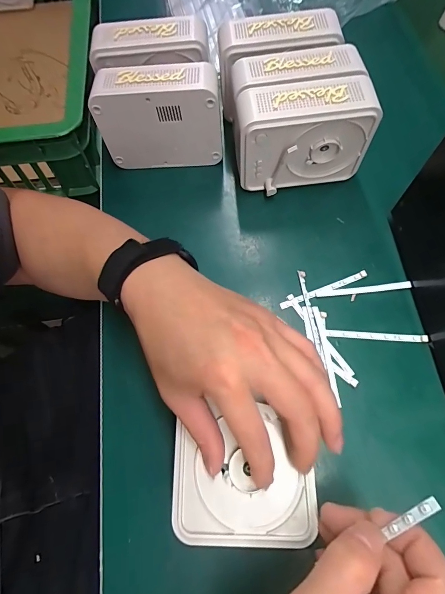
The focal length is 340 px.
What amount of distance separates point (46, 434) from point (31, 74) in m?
0.621

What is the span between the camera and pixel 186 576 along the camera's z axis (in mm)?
283

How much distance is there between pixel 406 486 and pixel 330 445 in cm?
10.1

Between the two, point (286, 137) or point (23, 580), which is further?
point (23, 580)

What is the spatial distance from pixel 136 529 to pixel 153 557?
25 millimetres

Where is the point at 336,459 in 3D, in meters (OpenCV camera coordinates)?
(0.091, 0.128, 0.283)

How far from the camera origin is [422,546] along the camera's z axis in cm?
18.3

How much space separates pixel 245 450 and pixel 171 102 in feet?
0.988

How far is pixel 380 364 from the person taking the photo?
0.306 m

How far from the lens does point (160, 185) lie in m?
0.412

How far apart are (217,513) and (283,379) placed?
4.26 inches

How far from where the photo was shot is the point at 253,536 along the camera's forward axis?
0.231m

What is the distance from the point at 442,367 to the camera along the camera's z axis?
11.82 inches

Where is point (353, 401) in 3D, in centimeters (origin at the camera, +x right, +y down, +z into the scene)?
(11.0, 8.7, 29.5)

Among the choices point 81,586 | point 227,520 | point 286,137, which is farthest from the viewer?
point 81,586

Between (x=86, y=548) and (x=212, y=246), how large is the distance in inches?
14.96

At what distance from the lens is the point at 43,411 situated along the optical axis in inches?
18.14

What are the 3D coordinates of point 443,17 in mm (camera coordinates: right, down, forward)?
(309, -391, 457)

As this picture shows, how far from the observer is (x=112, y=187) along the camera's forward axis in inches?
16.23

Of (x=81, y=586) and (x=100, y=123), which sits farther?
(x=81, y=586)

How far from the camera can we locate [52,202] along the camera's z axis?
1.051 ft

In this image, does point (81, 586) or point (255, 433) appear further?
point (81, 586)

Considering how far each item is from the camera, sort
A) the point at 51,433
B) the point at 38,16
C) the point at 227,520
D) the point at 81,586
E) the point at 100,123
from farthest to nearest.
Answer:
the point at 38,16 > the point at 51,433 > the point at 81,586 > the point at 100,123 > the point at 227,520
